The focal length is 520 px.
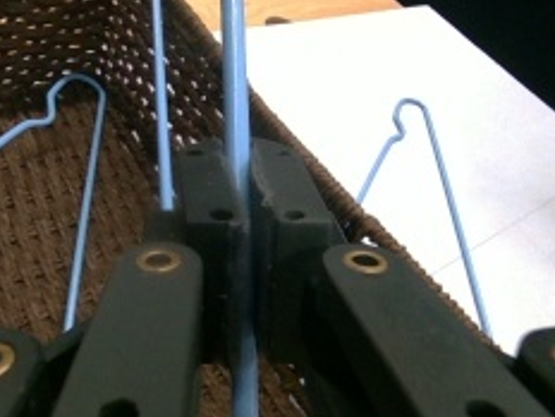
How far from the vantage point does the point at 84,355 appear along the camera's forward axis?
5.7 cm

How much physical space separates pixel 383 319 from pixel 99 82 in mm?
355

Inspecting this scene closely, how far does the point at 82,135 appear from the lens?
34.7cm

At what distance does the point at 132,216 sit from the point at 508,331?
11.09 inches

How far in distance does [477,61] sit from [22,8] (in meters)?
0.561

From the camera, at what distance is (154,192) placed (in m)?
0.340

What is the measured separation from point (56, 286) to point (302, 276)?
223mm

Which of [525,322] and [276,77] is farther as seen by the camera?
[276,77]

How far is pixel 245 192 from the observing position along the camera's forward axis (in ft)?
0.342

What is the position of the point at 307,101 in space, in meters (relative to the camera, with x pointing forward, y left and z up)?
(0.491, -0.025, 0.097)

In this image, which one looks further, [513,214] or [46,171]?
[513,214]

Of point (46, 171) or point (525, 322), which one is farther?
point (525, 322)

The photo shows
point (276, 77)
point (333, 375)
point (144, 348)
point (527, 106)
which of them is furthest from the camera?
point (527, 106)

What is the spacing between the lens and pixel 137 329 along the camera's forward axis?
62 mm

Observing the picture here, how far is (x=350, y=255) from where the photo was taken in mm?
83

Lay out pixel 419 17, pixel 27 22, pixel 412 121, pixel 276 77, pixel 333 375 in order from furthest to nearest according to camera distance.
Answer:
pixel 419 17 > pixel 412 121 > pixel 276 77 > pixel 27 22 > pixel 333 375

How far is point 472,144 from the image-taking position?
1.829ft

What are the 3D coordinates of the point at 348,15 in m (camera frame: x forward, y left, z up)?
(0.696, -0.086, 0.246)

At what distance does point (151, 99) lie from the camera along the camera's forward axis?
0.325 m

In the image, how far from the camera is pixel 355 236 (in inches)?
9.48

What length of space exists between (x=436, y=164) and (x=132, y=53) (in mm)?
302

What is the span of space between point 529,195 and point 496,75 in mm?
211

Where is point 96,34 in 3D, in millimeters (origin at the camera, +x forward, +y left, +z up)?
(355, 127, 122)
